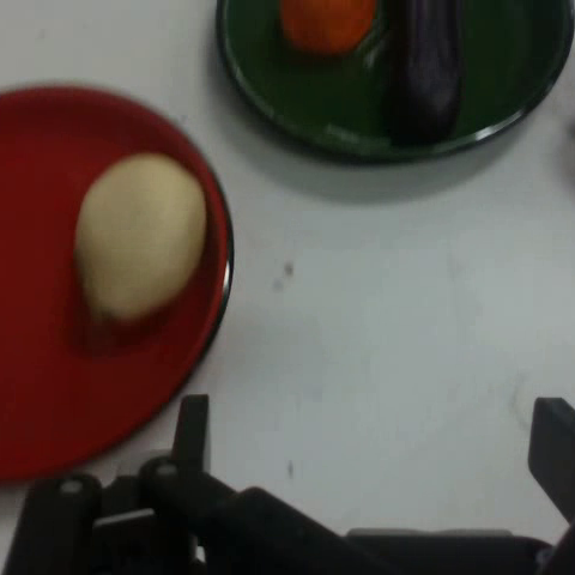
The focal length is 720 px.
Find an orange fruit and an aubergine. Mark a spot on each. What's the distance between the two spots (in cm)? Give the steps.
Orange fruit: pixel (321, 26), depth ≈ 48.1 cm
Aubergine: pixel (428, 24), depth ≈ 44.8 cm
Difference in the image plane ≈ 6.3 cm
Depth difference = 48.1 - 44.8 = 3.3 cm
Total distance = √(difference in the image plane² + depth difference²) = √(6.3² + 3.3²) = 7.1 cm
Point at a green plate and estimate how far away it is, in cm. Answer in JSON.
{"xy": [324, 101], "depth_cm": 48.2}
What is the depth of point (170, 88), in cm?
50.5
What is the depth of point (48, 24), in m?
0.539
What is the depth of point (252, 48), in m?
0.493
